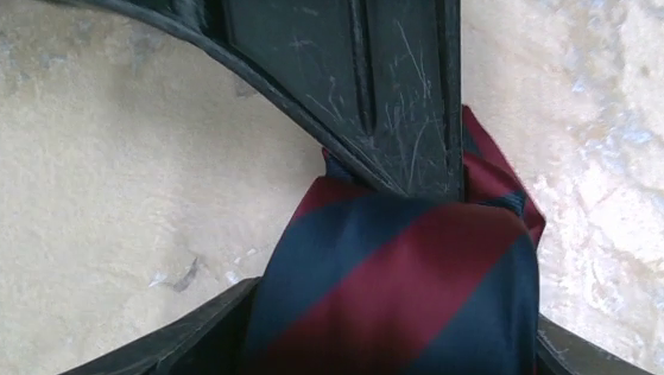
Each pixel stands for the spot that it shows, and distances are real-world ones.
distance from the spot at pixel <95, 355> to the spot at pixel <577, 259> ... 6 inches
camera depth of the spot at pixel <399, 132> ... 5 inches
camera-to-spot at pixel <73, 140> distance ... 7 inches
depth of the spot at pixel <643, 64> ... 7 inches
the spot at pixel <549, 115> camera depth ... 7 inches
